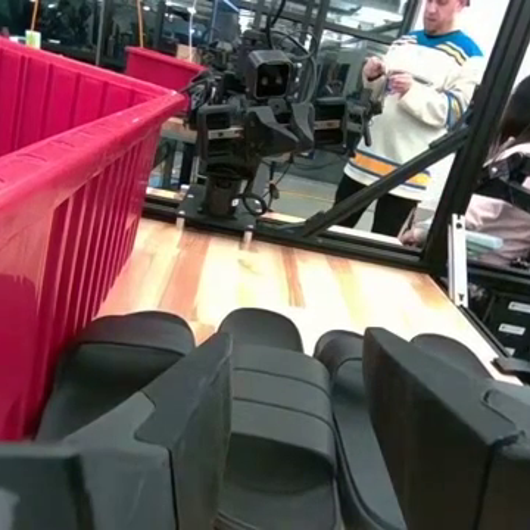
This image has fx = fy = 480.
Q1. Advance the TCP 19cm along its approach direction: would it remain short of the black slide at (277, 495)? Reply YES or NO.
A1. NO

Q2. Shift needed to aim at the black slide at (277, 495), excluding any forward motion, in cm?
A2. Just 0.0cm to the left and 16.3cm down.

